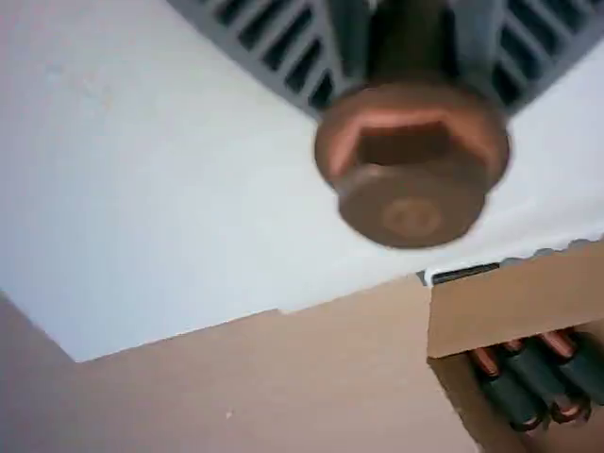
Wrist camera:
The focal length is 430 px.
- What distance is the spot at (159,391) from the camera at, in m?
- Close to 0.264 m.
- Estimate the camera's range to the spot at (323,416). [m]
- That's 0.276 m.
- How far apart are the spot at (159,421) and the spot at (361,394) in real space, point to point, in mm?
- ~126 mm
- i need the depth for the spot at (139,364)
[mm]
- Depth: 262 mm.
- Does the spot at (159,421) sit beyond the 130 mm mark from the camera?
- Yes
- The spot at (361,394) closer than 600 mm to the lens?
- Yes
